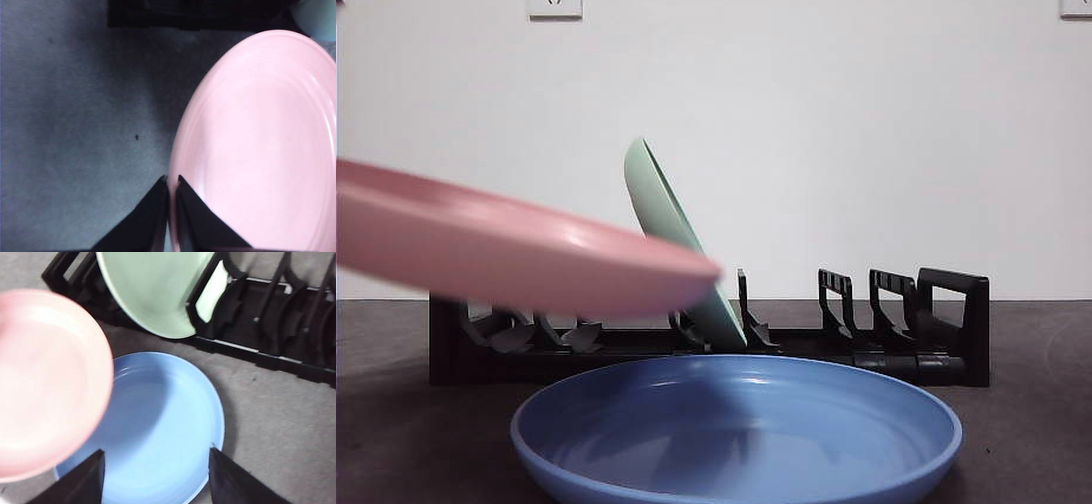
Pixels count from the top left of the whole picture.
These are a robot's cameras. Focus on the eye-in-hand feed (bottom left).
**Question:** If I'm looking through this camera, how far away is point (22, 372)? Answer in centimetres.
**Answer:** 31.9 centimetres

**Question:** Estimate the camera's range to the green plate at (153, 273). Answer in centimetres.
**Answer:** 36.9 centimetres

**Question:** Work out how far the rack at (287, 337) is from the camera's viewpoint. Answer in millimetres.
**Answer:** 362 millimetres

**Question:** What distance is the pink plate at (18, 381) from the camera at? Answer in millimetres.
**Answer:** 316 millimetres

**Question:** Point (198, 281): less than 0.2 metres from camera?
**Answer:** Nope

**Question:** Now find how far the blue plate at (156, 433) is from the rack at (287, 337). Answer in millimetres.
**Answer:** 185 millimetres

